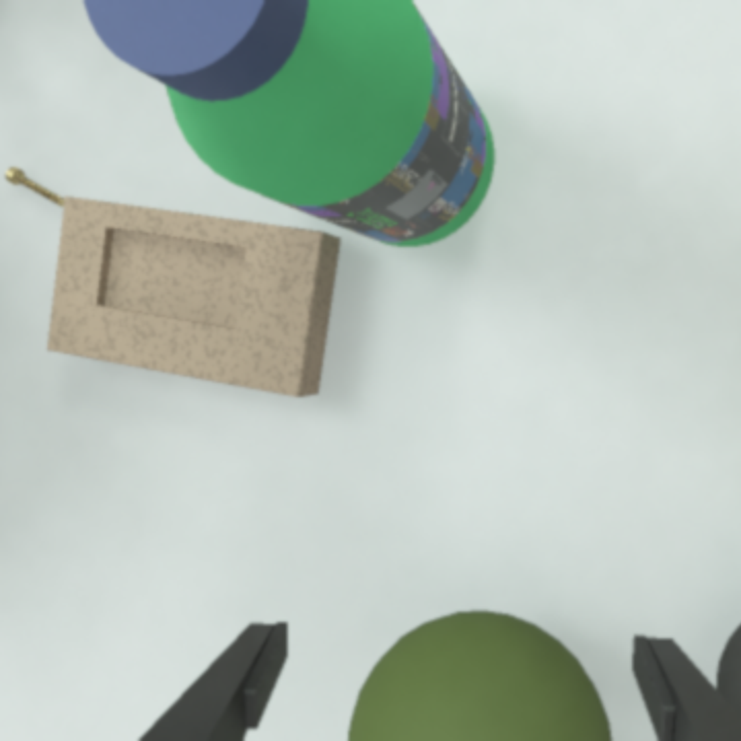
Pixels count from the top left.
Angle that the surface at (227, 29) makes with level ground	0°
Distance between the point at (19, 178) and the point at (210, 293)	0.082 m
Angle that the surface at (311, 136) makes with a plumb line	26°
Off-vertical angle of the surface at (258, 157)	26°
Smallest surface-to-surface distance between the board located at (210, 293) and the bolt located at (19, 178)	0.009 m
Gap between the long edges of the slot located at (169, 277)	0.024 m
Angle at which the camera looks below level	72°
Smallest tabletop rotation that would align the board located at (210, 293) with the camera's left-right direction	9°
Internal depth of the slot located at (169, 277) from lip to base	0.004 m
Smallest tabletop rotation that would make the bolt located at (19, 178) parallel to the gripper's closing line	27°
